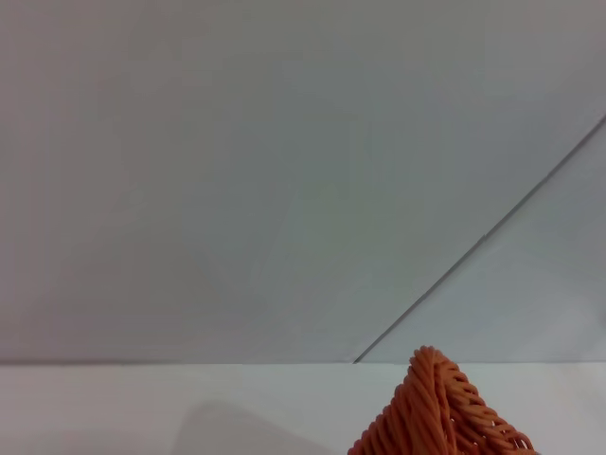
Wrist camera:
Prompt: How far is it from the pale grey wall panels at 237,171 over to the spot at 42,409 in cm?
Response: 15.4

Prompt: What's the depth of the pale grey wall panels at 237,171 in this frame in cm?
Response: 26.0

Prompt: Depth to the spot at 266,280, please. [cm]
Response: 33.2

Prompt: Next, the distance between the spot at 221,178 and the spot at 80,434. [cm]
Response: 14.7

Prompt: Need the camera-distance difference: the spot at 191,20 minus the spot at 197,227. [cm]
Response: -7.7

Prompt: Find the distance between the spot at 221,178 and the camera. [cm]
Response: 26.0

